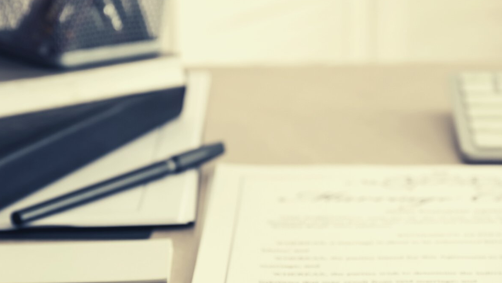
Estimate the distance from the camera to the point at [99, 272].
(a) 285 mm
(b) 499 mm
(b)
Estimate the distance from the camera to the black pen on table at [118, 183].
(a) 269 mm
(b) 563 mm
(b)
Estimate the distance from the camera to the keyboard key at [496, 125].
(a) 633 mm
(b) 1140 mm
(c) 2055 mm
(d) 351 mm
(a)
